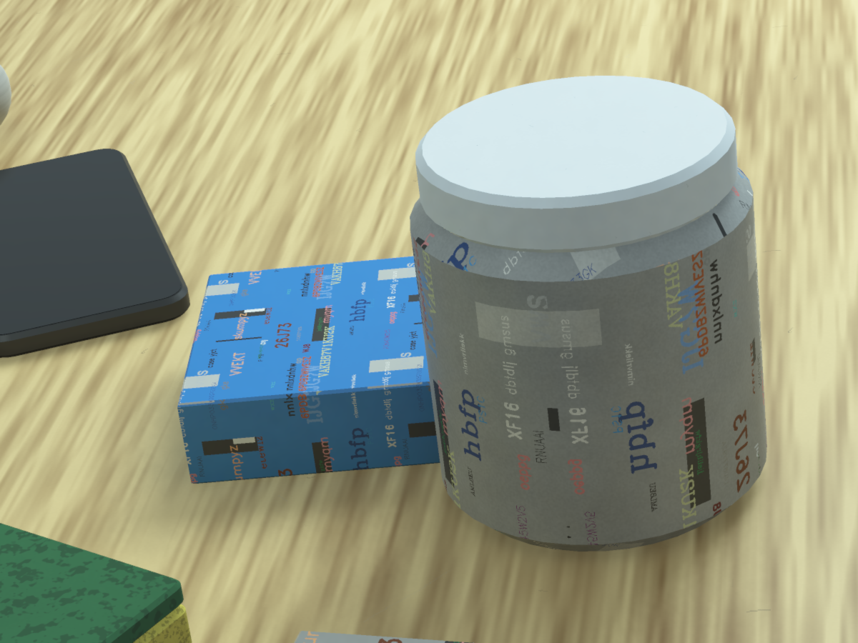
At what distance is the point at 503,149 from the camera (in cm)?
60.1

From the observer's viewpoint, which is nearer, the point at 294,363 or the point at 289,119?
the point at 294,363

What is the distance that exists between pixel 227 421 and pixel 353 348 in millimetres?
44

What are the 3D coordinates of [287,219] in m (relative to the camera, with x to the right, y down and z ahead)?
(-0.050, -0.036, 0.828)

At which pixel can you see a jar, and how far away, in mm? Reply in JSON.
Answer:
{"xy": [590, 311], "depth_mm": 579}

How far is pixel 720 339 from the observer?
0.597 meters

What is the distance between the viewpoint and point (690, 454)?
1.981ft

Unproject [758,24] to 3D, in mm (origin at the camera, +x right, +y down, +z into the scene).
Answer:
(132, -119, 945)

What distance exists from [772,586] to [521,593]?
0.064 m

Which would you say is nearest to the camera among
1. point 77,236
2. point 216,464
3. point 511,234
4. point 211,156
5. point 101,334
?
point 511,234

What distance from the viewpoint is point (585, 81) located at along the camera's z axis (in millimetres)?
636

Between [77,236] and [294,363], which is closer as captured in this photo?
[294,363]

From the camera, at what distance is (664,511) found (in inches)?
23.93

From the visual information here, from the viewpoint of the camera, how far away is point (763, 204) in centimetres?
79.5

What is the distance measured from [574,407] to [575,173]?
5.9 centimetres

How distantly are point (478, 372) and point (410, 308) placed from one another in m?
0.100

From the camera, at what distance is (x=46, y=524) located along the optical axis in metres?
0.662

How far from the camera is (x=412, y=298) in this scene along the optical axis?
2.304 ft
